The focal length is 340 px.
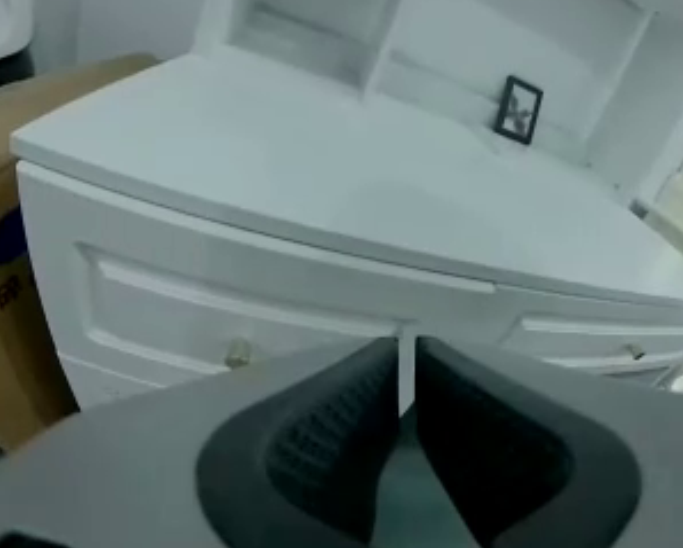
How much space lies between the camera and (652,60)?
588mm

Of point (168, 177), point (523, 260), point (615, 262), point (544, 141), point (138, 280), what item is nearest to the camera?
point (168, 177)

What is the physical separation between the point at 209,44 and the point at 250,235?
424 millimetres

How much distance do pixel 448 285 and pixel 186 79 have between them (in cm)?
39.2

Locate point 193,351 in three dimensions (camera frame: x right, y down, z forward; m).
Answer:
(-0.141, 0.078, 0.342)

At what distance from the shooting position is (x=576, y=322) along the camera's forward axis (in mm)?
362

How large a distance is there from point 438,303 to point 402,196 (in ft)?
0.37

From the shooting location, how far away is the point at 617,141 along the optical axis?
2.409ft

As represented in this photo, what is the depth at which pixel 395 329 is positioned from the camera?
12.83 inches

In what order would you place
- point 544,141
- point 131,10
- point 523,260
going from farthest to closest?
1. point 544,141
2. point 131,10
3. point 523,260

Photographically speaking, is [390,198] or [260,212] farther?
[390,198]

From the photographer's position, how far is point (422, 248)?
28.1 centimetres

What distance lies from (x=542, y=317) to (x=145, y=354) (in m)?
0.40

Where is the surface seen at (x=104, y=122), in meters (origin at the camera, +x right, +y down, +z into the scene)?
(-0.206, -0.112, 0.256)

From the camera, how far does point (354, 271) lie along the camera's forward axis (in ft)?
0.91

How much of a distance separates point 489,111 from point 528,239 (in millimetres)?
573

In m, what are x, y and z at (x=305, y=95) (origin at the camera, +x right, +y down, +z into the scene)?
(-0.063, -0.269, 0.488)

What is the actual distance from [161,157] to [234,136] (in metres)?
0.09

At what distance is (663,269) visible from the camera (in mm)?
435

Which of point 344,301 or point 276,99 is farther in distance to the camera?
point 276,99

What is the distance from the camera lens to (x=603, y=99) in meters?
0.75

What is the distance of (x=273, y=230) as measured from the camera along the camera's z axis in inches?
10.12
